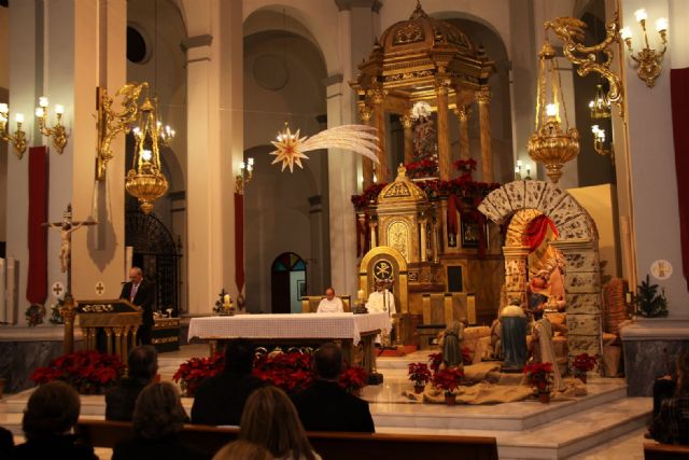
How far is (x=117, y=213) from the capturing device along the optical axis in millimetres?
12461

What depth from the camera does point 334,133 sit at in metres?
14.9

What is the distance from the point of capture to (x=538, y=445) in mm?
6977

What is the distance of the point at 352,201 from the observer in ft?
56.0

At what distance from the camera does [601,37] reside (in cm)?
2148

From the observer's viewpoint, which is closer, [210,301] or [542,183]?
[542,183]

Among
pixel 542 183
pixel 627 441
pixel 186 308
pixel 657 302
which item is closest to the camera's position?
pixel 627 441

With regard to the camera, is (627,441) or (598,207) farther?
(598,207)

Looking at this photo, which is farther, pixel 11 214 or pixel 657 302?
pixel 11 214

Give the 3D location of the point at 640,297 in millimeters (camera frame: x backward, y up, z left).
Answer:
(-9438, -799, -3481)

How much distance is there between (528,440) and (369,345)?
12.0 ft

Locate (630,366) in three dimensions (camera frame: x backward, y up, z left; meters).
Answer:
(-9.56, -1.63, -3.41)

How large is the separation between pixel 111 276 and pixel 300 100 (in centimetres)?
1218

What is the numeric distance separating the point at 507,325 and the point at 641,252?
179 centimetres

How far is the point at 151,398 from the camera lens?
3.41m

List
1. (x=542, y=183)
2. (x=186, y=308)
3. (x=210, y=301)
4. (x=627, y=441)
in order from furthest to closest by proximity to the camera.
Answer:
(x=186, y=308) > (x=210, y=301) > (x=542, y=183) > (x=627, y=441)

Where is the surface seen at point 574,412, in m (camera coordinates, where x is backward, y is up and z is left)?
(-8.62, -1.96, -2.47)

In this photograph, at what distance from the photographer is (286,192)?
953 inches

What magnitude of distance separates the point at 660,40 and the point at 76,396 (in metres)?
8.45

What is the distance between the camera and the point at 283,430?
300 cm

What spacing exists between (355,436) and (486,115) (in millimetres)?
14521

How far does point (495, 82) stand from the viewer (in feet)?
74.4

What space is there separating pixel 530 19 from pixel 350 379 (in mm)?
12878
